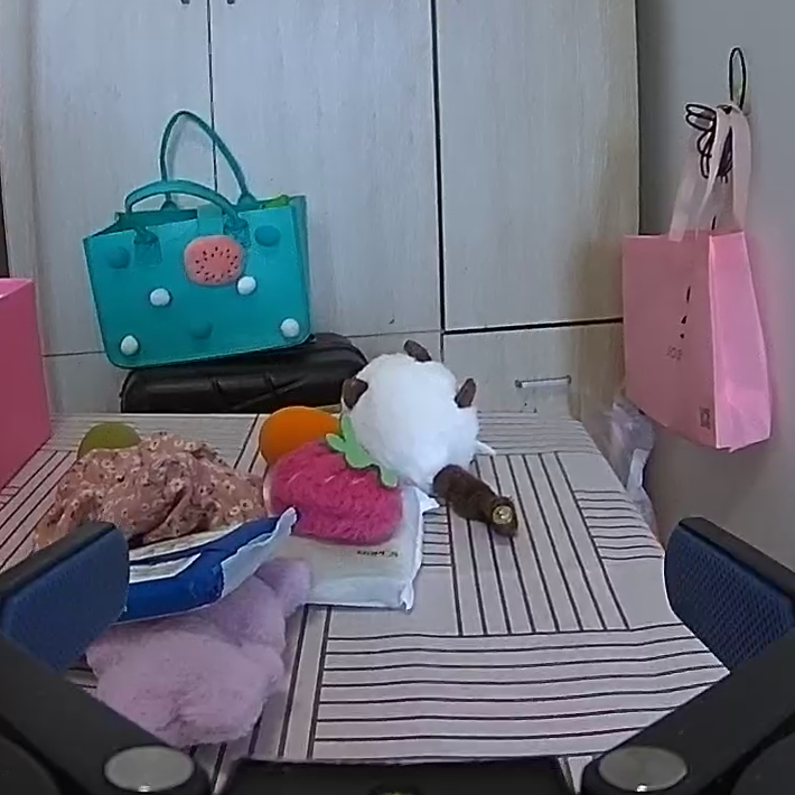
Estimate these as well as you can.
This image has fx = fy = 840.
what's the camera-frame offset from the striped cloth table cover at pixel column 545, row 643 to the teal bag at pixel column 190, row 284 (left/right, up/down, forward/back)?
Left 32.6 cm, up 19.2 cm, forward 76.6 cm
Moving the purple plush toward the teal bag at pixel column 190, row 284: up or down, as seen in the picture?
Up
Is the teal bag at pixel column 190, row 284 less wide than 50 cm? True or false?
True
With respect to the purple plush, is the pink paper bag at pixel column 694, row 339 on the right or the left as seen in the photo?
Right
To reach the striped cloth table cover at pixel column 545, row 643, which is stationary, would the pink paper bag at pixel column 694, row 339 move closer to the camera or farther from the camera?
Closer
The purple plush is staying where it is; to get the pink paper bag at pixel column 694, row 339 there, must it go farther from the camera or closer to it?
Closer
